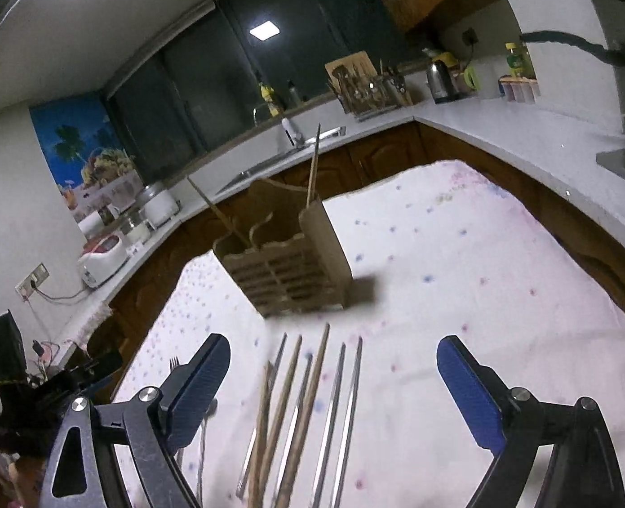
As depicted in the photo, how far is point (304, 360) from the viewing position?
31.2 centimetres

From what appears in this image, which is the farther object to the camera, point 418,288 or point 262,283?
point 262,283

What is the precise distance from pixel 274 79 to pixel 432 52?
1.12 meters

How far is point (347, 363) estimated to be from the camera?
28.1 cm

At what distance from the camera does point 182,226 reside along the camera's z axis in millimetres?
1564

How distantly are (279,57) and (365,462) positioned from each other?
213.9 centimetres

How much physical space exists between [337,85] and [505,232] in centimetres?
146.7

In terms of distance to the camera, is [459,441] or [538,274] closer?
[459,441]

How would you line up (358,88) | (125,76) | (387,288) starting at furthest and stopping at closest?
(125,76), (358,88), (387,288)

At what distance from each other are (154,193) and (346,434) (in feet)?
6.47

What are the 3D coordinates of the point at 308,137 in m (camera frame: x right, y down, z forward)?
(-0.035, -0.775, 1.741)

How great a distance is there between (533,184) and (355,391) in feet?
1.47

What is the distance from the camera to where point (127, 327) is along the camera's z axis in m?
1.01

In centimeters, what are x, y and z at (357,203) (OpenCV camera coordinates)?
(9.8, -11.0, 59.7)

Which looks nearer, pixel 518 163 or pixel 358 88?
pixel 518 163

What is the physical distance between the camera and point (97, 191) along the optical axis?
1.62 metres

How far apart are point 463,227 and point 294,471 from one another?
385mm

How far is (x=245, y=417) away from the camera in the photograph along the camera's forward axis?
0.891 feet

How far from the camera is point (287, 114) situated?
168.0cm

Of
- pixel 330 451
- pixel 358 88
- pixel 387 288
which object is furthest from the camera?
pixel 358 88

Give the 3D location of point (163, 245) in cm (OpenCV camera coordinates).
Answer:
(-83.3, -5.2, 138.7)

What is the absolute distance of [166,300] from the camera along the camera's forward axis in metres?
1.29

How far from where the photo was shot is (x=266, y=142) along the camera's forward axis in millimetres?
1798
